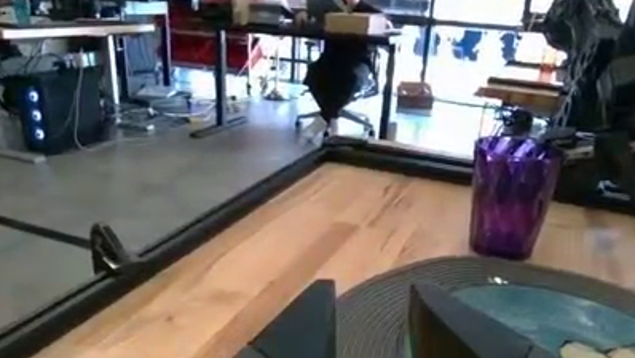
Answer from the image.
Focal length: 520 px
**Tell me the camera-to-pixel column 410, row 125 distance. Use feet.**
12.5

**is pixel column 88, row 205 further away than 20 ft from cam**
No

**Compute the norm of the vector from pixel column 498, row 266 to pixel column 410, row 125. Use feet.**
11.1

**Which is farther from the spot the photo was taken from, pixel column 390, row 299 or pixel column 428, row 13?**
pixel column 428, row 13

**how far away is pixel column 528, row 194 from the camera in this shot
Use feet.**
1.6

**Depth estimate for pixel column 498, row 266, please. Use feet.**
1.6

